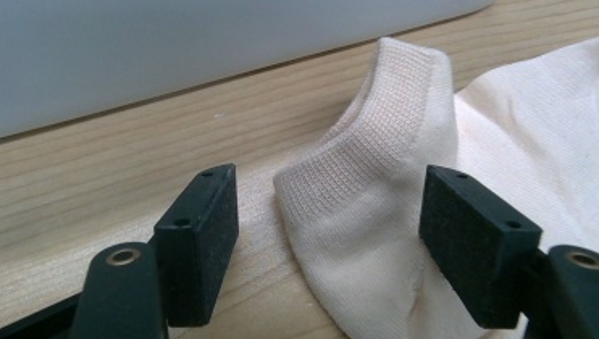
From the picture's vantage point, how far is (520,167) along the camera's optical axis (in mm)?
138

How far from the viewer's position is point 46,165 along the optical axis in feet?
0.386

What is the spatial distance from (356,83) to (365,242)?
0.075m

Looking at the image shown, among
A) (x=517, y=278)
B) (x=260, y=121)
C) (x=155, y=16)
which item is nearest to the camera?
(x=517, y=278)

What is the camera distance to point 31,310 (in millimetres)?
95

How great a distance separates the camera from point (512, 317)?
70 millimetres

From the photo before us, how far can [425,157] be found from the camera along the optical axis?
0.356ft

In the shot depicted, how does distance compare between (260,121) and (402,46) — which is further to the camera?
(260,121)

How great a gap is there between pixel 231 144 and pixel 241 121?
1.1 cm

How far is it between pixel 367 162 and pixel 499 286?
0.157 ft

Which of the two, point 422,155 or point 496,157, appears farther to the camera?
point 496,157

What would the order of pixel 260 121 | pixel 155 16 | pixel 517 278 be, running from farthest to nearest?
pixel 260 121 → pixel 155 16 → pixel 517 278

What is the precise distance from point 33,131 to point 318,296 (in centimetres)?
11.5

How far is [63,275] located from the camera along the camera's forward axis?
3.97 inches

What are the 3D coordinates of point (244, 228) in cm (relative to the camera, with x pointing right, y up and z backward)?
(-1.8, -1.9, -11.5)

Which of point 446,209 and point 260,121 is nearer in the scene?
point 446,209

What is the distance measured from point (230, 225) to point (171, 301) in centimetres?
2.5

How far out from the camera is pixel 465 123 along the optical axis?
0.467ft

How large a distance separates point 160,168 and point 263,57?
60mm

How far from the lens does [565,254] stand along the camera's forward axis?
63 millimetres

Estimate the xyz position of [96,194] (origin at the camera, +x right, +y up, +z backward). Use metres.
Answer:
(-0.067, -0.008, -0.115)

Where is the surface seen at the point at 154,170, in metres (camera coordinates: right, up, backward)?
(-0.051, 0.000, -0.122)

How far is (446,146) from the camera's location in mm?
103
